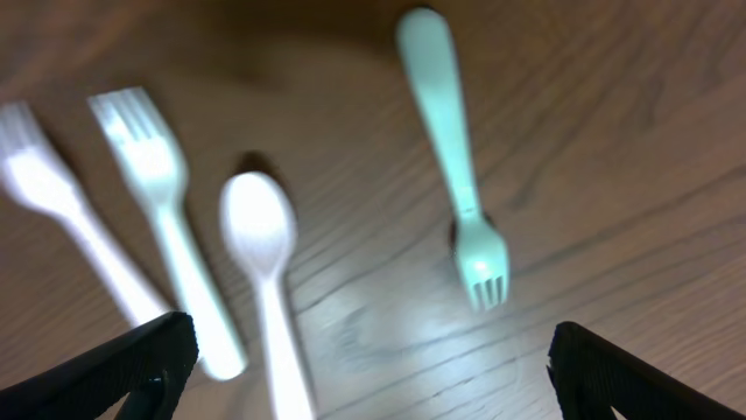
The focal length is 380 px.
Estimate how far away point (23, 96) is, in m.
0.176
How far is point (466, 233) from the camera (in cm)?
19.8
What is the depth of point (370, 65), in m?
0.178
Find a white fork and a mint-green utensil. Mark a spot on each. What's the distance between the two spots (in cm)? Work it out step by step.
White fork: at (141, 139), depth ≈ 18.2 cm
Mint-green utensil: at (426, 41), depth ≈ 17.3 cm
Gap across the image ≈ 14.3 cm
Depth gap = 18.2 - 17.3 = 0.9 cm
Straight-line distance = sqrt(gap across the image^2 + depth gap^2) = sqrt(14.3^2 + 0.9^2) = 14.3 cm
